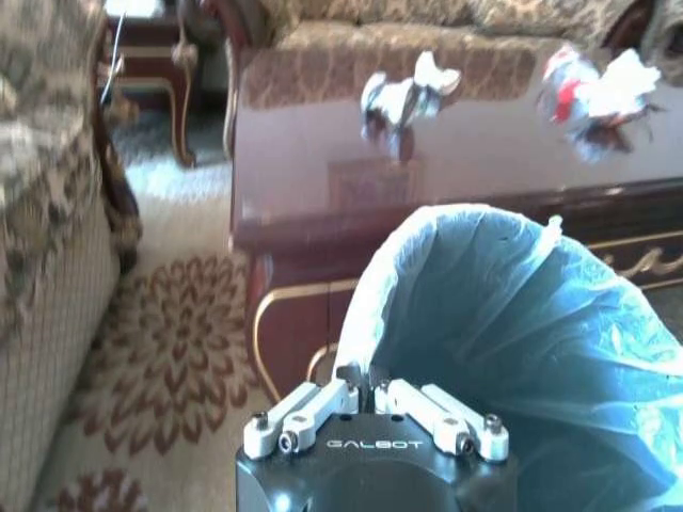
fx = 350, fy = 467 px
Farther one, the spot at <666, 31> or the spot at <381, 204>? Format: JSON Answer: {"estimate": "spot at <666, 31>"}
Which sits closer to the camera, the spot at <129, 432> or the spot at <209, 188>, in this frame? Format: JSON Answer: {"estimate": "spot at <129, 432>"}
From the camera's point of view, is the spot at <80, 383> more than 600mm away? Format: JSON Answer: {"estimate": true}
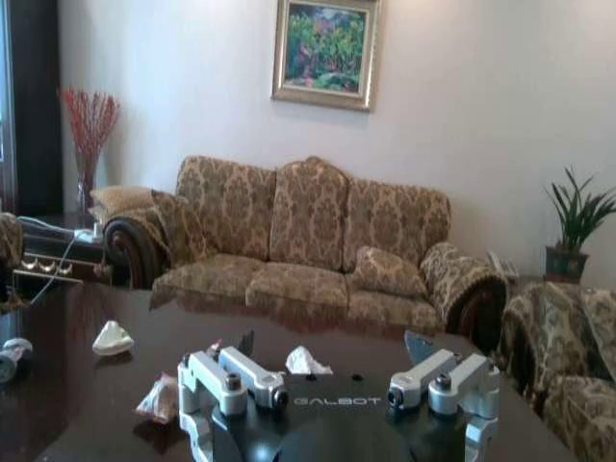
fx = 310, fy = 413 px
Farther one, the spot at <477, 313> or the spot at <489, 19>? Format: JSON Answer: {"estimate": "spot at <489, 19>"}
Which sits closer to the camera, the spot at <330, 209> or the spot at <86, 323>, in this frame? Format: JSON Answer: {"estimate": "spot at <86, 323>"}
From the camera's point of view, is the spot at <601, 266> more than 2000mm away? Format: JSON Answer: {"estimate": true}
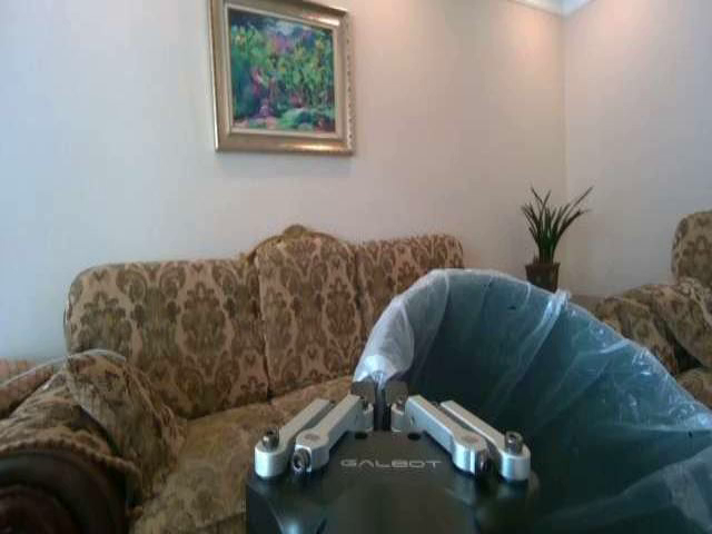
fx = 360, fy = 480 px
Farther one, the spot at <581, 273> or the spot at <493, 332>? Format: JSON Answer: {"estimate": "spot at <581, 273>"}
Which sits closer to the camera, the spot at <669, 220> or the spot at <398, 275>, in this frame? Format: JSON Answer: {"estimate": "spot at <398, 275>"}
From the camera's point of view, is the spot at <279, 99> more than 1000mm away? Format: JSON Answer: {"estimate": true}
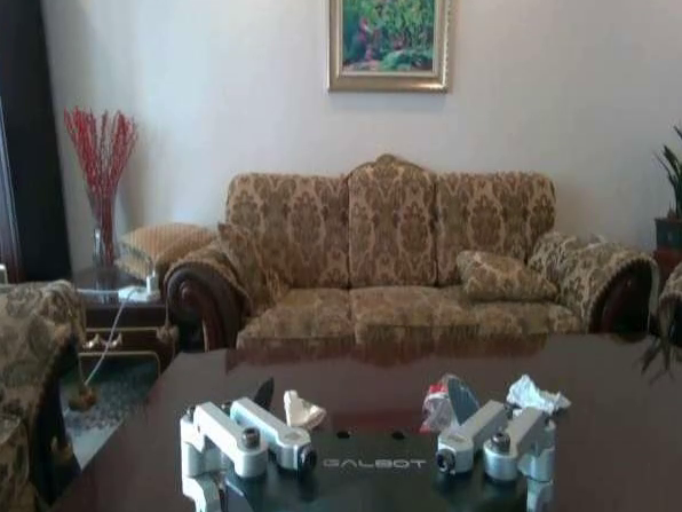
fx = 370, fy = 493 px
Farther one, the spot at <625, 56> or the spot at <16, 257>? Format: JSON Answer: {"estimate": "spot at <625, 56>"}
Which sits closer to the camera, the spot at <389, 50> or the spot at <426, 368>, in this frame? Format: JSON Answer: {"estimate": "spot at <426, 368>"}
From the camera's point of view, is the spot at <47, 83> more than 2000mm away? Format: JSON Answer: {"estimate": true}
